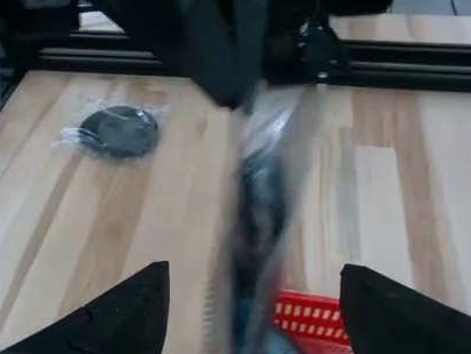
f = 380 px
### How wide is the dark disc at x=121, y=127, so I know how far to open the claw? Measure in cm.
Approx. 8.4cm.

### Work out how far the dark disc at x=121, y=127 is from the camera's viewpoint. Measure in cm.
Approx. 44.8cm.

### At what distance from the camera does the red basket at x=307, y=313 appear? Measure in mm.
Approx. 282mm.

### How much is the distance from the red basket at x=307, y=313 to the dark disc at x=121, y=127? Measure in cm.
Approx. 30.4cm.

